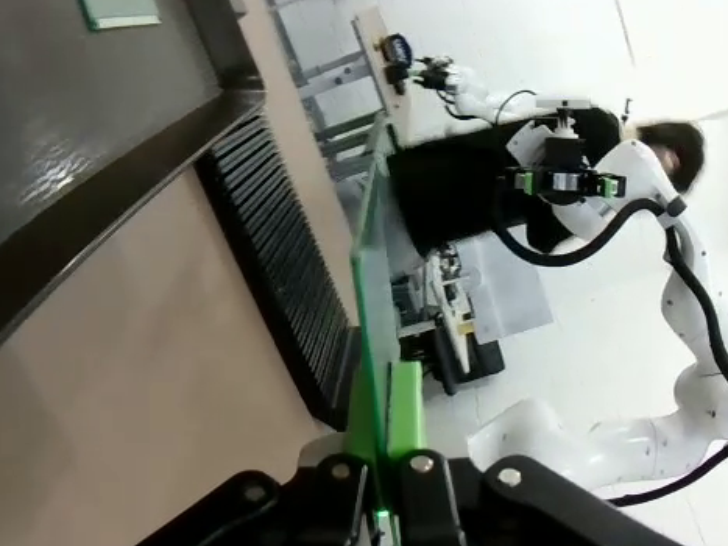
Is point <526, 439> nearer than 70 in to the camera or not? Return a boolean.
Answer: true
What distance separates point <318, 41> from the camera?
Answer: 383.8 cm
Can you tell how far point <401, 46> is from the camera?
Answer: 282.4 cm
